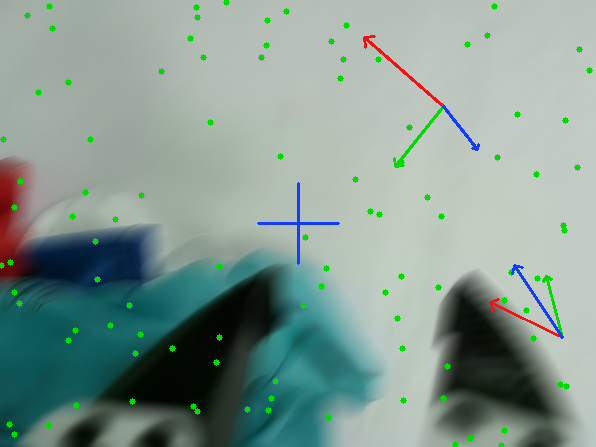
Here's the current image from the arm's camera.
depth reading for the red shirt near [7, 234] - 0.286 meters.
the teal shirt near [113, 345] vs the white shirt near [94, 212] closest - The teal shirt.
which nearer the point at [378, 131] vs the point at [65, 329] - The point at [65, 329].
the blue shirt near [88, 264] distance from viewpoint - 0.262 meters.
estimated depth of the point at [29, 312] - 0.214 meters.
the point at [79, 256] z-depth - 0.264 meters.
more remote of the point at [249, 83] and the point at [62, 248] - The point at [249, 83].
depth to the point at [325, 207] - 0.289 meters.
